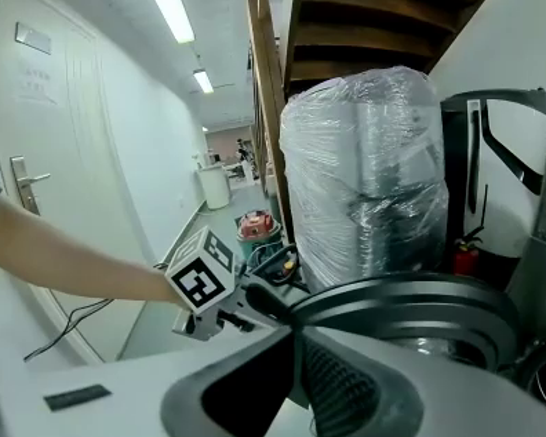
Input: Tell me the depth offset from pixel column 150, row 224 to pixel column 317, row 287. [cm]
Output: Looks like -78.2cm.
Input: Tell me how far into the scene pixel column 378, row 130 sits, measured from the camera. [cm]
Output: Close to 55.1cm.
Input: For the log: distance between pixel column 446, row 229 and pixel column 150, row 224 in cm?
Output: About 212.3cm.
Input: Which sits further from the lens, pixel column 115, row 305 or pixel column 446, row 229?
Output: I think pixel column 115, row 305.
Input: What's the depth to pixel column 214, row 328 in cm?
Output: Its depth is about 25.3cm.
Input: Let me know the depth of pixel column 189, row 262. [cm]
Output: Estimated at 23.2cm.
